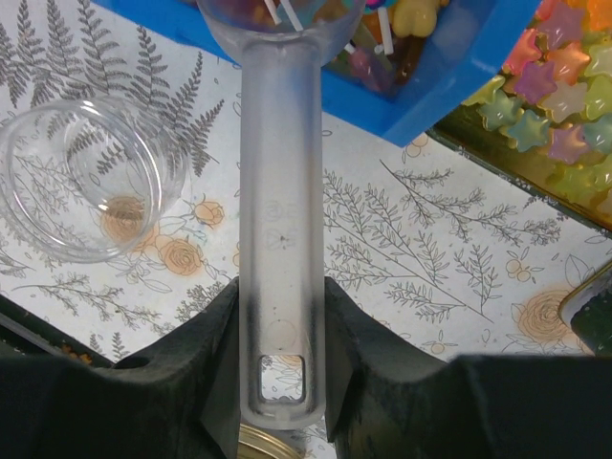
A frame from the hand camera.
Could you estimate how far the surface at column 347, row 345 is from the camera (metres)? A rough figure will do. -> 0.08m.
Tell me the distance from the camera to the surface at column 187, row 357. I need it in metres. A rough figure will do. -> 0.08m.
Is the camera more than 0.19m away from the surface at column 184, row 229? True or false? -> True.
